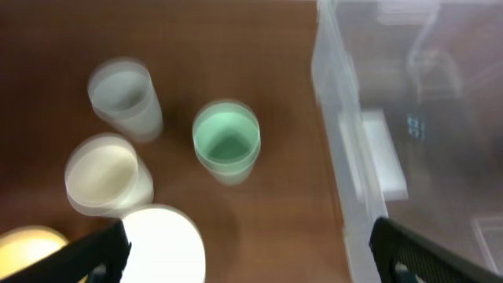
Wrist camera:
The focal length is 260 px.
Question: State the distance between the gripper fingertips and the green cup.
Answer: ~264mm

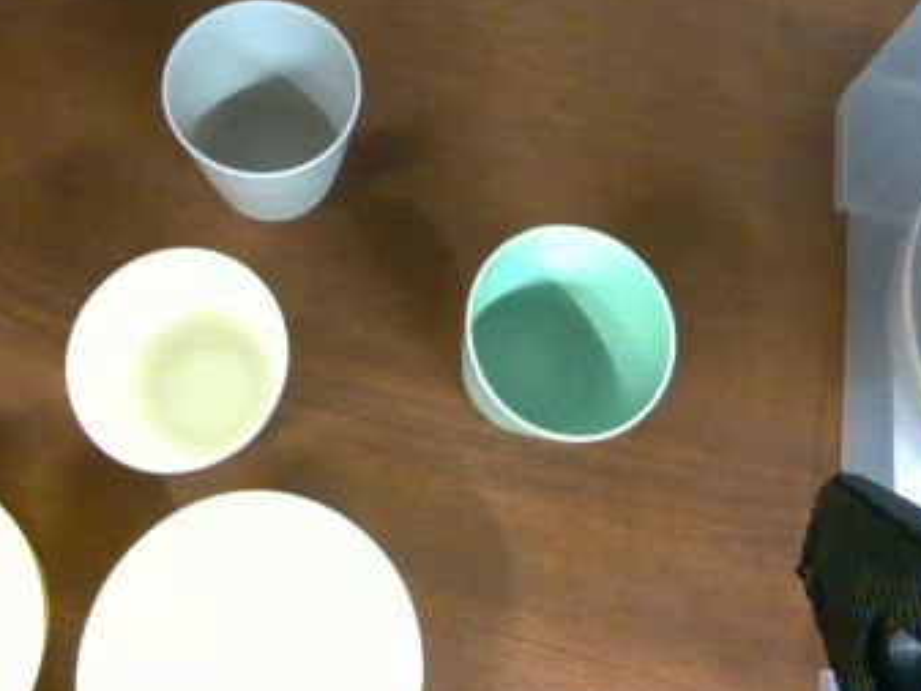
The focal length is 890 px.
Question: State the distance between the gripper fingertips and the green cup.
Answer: ~310mm

